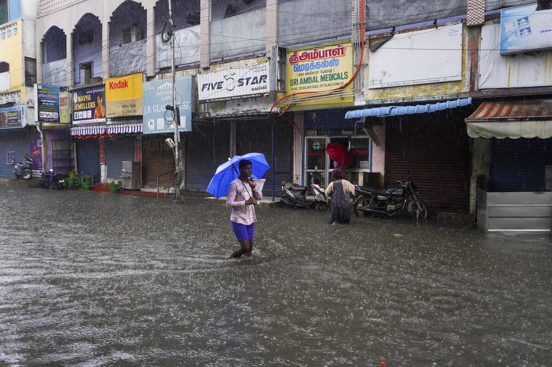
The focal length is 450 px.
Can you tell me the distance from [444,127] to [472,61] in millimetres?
2129

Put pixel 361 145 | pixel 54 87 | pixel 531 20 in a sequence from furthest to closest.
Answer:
pixel 54 87 → pixel 361 145 → pixel 531 20

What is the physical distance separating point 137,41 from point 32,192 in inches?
337

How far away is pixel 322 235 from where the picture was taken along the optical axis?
9664mm

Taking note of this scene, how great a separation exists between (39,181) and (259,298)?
23967 millimetres

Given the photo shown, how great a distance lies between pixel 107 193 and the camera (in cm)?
2166

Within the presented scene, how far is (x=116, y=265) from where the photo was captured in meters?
7.00

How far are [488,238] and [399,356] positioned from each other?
6361 mm

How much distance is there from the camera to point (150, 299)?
17.4 feet

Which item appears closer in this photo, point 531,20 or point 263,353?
point 263,353

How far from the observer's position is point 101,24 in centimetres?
2223

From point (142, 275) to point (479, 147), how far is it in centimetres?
964

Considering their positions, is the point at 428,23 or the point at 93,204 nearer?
the point at 428,23

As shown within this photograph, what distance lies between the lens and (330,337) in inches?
163

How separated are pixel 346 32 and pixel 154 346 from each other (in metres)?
11.9

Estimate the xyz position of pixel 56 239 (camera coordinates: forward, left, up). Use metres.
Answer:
(9.14, 4.41, -1.12)

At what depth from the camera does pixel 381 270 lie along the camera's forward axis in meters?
6.62

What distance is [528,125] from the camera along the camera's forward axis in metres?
9.18

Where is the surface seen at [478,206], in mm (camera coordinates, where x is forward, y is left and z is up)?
(10641, -4731, -544)

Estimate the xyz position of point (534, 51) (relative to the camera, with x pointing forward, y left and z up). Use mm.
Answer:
(10328, -5877, 3004)

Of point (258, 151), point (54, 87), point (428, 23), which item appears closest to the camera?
point (428, 23)

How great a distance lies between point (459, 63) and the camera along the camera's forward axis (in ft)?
37.4
